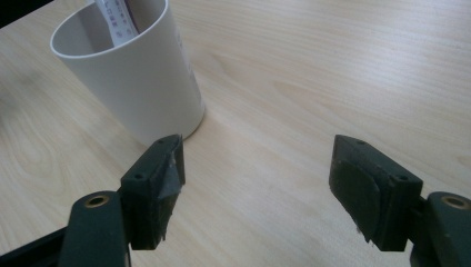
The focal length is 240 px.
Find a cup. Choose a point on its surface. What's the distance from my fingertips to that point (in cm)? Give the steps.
Where the fingertips would meet: pixel (254, 147), depth ~ 11.2 cm
Cup: pixel (136, 75), depth ~ 14.9 cm
Forward = object depth - fingertip depth = 14.9 - 11.2 = 3.7 cm
Right of the fingertips ~ -7.0 cm
Down from the fingertips ~ -4.3 cm
Straight-line distance = sqrt(forward**2 + right**2 + down**2) = sqrt(3.7**2 + (-7.0)**2 + (-4.3)**2) = 9.0 cm
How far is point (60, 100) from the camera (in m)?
0.278
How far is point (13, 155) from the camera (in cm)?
23.9
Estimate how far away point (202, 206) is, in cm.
17.2
